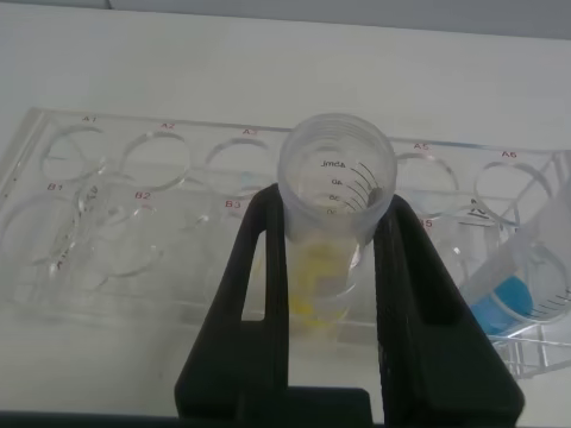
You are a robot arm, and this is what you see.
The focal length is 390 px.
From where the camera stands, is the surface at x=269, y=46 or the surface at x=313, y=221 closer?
the surface at x=313, y=221

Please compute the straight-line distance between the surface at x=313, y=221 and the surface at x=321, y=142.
2.4 centimeters

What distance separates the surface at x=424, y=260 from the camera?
9.0 centimeters

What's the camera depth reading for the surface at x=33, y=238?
22.4 centimeters

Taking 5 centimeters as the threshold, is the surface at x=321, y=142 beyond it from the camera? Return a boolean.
true

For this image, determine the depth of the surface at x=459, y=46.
29.7 centimeters

